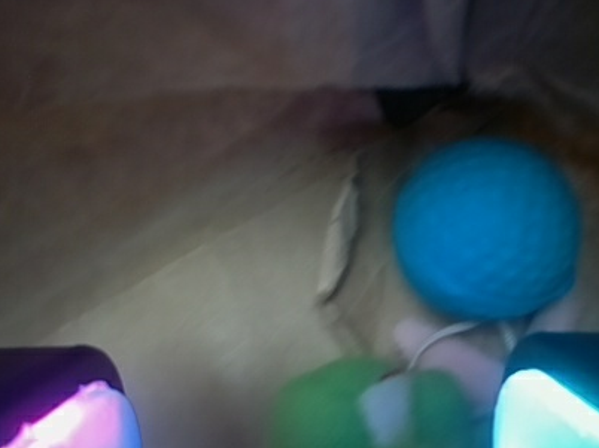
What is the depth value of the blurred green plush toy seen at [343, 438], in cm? ~8.6 cm.
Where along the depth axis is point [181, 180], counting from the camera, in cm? ~13.5 cm.
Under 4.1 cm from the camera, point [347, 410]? No.
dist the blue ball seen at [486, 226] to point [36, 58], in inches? ~3.5 in.
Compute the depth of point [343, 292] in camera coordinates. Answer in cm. ~12.1 cm.
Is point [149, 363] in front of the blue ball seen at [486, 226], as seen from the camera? No.
